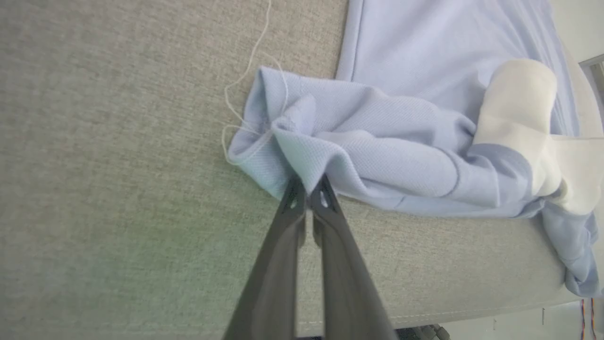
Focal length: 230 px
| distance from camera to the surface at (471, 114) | 19 centimetres. |
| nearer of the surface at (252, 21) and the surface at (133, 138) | The surface at (133, 138). |
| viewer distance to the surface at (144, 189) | 10 centimetres. |
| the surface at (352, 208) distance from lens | 15 centimetres. |
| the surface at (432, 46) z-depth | 18 centimetres. |
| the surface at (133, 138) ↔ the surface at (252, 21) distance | 8 centimetres. |
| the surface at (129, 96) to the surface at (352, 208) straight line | 13 centimetres. |
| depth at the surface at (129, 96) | 9 centimetres. |
